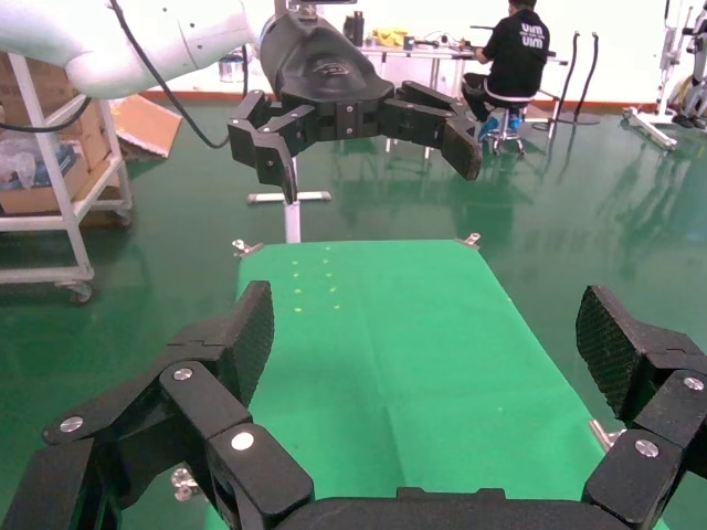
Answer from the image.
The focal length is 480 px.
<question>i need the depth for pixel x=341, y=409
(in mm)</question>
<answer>Pixel x=341, y=409 sits about 832 mm away.</answer>
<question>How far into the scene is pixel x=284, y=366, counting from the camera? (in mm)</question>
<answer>The depth is 931 mm.</answer>
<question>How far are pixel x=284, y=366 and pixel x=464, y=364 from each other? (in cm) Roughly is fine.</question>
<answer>34 cm</answer>
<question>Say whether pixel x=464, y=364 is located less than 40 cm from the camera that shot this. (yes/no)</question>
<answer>no</answer>
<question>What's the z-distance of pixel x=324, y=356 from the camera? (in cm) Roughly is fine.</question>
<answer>I'd estimate 95 cm.</answer>
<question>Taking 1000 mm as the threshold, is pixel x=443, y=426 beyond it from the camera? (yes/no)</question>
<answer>no</answer>
